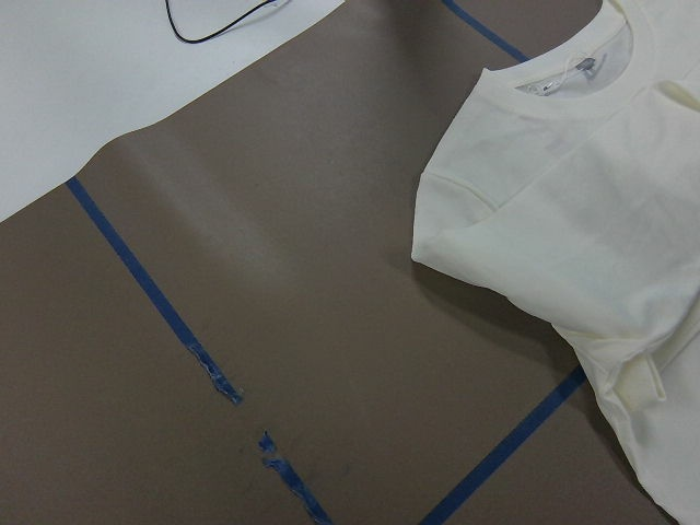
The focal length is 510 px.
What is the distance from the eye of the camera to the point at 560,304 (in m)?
0.372

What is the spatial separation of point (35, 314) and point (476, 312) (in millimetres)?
341

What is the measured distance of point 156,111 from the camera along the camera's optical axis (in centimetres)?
61.4

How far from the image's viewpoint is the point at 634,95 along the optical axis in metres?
0.463

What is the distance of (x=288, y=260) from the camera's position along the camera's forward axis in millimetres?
408

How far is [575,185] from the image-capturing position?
0.423 meters

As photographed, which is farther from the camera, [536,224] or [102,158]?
[102,158]

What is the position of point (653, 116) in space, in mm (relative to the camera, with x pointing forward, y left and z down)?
(450, -269, -132)

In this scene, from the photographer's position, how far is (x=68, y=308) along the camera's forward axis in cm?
39.8

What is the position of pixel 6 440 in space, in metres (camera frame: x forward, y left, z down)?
(0.358, 0.244, 0.124)

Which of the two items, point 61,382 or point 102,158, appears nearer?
point 61,382

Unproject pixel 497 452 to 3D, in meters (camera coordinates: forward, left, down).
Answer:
(0.343, -0.099, 0.126)

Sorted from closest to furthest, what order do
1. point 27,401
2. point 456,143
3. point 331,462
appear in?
1. point 331,462
2. point 27,401
3. point 456,143

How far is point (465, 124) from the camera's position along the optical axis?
0.457 metres

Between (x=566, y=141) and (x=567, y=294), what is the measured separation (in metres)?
0.149

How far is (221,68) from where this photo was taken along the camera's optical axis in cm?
63.9

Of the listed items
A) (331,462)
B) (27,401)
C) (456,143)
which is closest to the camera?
(331,462)

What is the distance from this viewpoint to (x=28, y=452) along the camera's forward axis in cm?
35.4

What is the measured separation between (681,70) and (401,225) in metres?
0.312

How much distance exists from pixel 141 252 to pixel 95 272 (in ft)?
0.128

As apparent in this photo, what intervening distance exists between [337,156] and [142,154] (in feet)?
0.573

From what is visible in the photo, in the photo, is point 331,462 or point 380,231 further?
point 380,231

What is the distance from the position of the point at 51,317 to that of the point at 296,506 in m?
0.238
